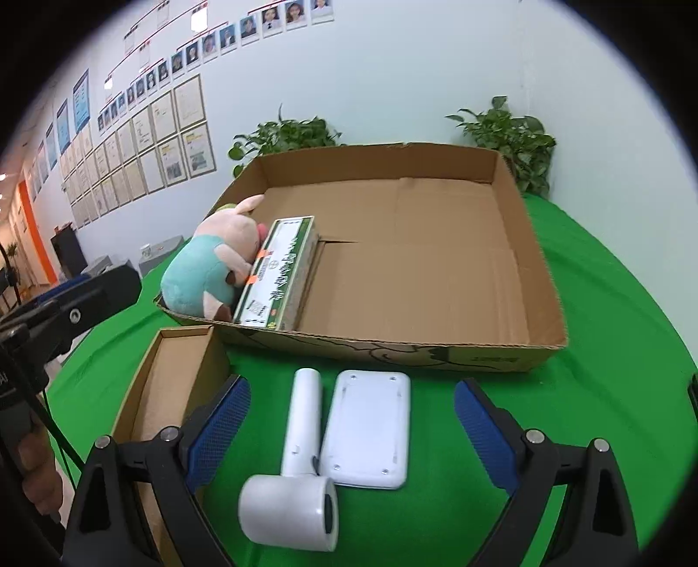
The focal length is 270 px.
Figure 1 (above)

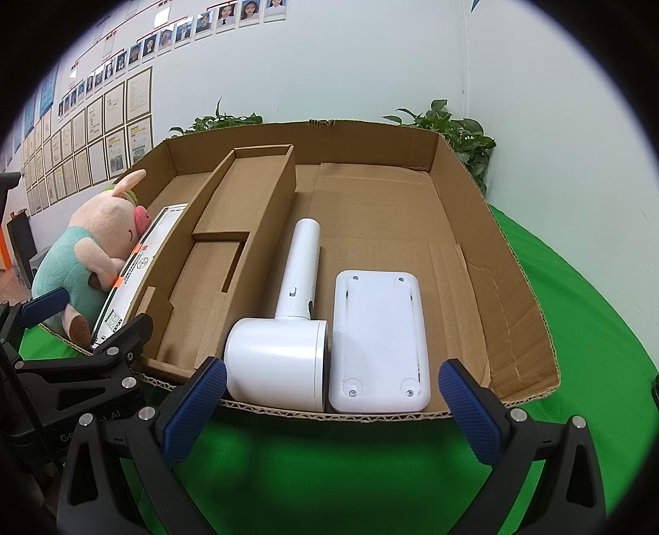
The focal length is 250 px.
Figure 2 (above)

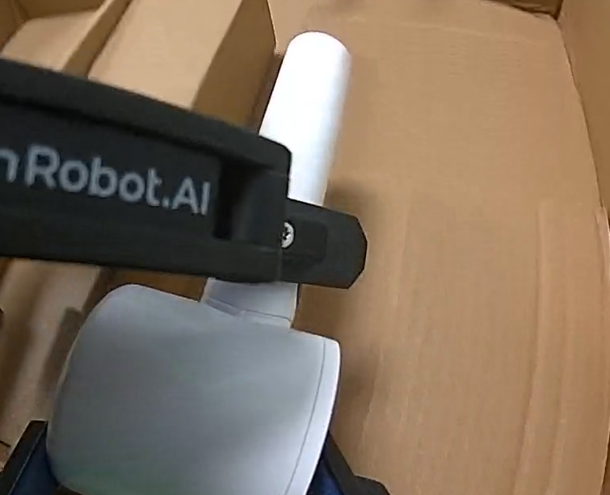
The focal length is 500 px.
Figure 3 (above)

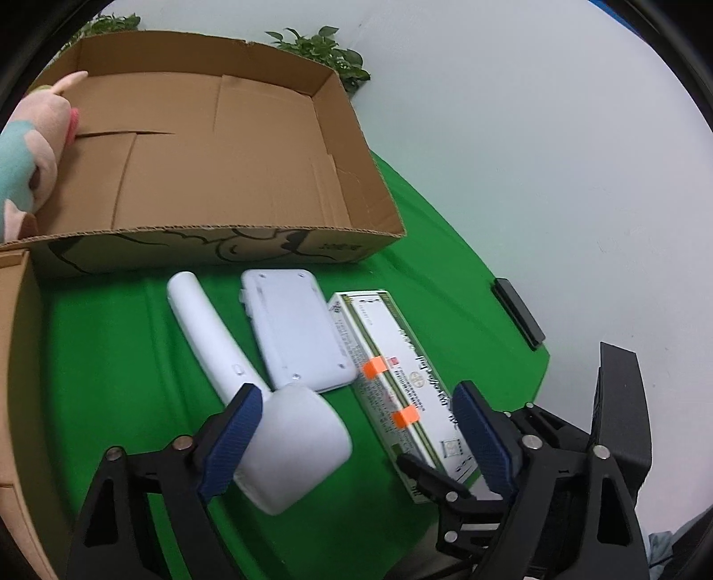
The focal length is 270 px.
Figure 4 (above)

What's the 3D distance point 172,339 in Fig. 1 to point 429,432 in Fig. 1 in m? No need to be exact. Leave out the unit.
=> 0.27
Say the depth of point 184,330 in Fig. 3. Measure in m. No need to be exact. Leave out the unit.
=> 0.11
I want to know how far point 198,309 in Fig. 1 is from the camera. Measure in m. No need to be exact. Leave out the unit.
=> 0.26
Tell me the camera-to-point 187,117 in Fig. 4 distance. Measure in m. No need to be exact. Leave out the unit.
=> 0.21
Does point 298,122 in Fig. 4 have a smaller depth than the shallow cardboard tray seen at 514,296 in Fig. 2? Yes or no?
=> no
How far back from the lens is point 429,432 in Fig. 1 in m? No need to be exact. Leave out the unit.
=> 0.20
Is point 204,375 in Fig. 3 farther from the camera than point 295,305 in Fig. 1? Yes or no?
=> no
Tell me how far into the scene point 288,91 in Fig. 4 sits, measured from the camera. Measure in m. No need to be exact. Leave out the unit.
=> 0.33
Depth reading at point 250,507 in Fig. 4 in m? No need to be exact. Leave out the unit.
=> 0.12
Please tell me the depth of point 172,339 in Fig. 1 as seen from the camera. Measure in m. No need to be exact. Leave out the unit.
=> 0.24
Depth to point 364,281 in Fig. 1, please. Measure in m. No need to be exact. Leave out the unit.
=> 0.31
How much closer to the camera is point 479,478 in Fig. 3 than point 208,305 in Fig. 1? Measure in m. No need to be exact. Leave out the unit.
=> 0.11
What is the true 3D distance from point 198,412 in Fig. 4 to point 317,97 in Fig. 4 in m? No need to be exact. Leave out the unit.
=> 0.46
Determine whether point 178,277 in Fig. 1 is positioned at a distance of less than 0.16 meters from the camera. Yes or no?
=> no
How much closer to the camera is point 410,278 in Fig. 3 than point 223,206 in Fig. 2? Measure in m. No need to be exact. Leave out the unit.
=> 0.04
